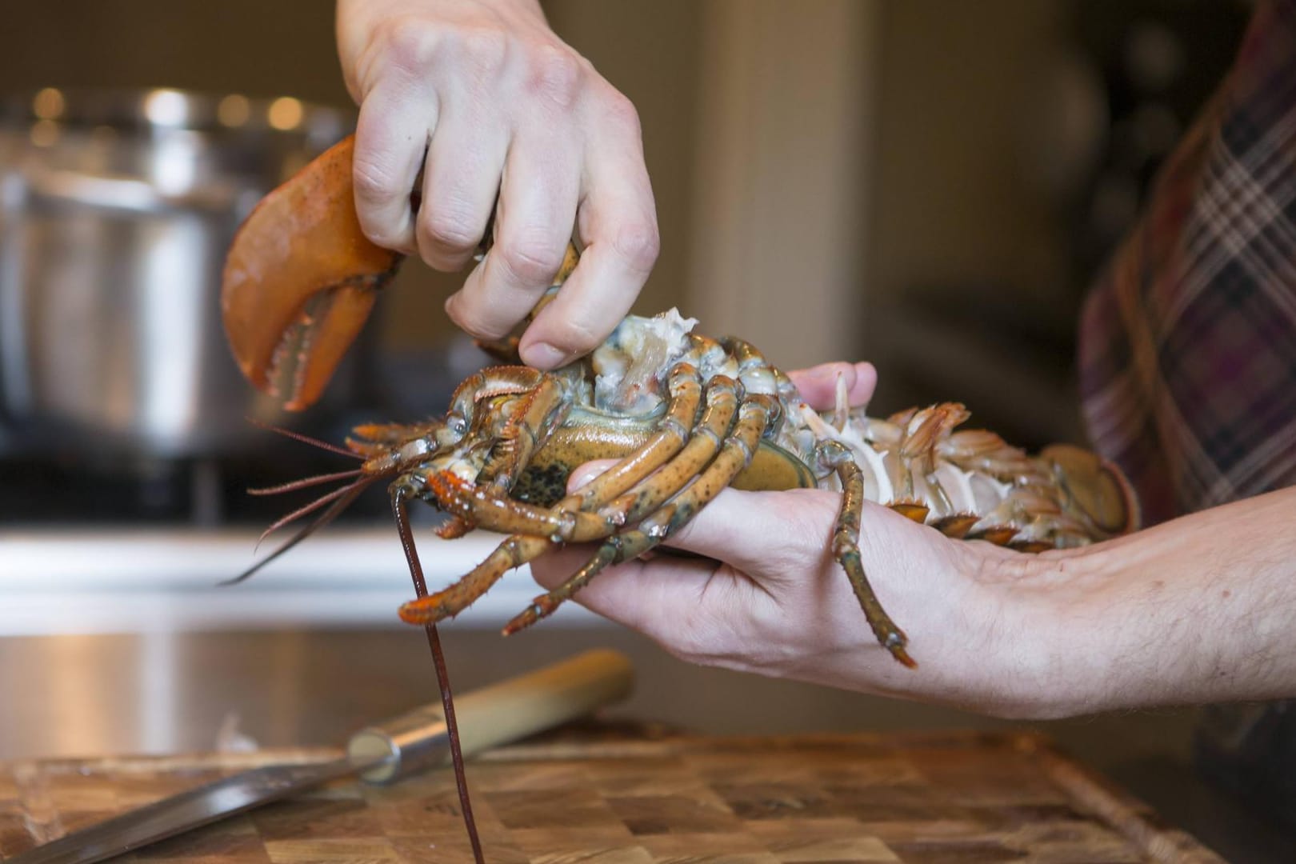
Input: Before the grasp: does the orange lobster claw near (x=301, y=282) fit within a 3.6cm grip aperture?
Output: No.
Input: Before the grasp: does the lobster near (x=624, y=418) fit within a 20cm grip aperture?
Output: Yes.
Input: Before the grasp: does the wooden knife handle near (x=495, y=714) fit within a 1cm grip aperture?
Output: No.
